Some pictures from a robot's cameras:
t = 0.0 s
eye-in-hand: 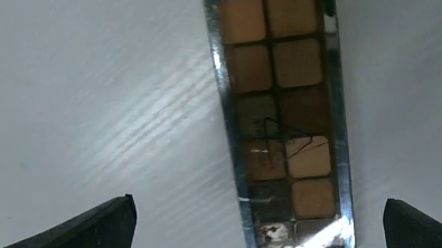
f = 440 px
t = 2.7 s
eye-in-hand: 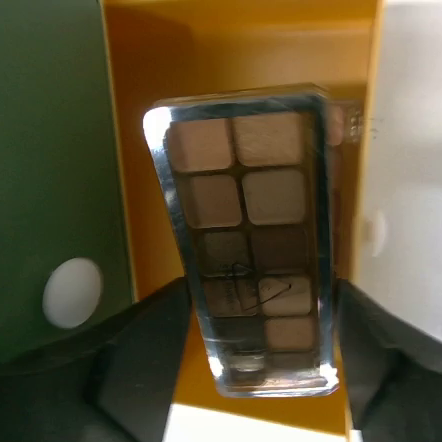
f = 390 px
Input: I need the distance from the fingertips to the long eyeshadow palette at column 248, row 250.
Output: about 30 millimeters
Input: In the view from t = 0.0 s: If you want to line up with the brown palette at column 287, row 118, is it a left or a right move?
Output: right
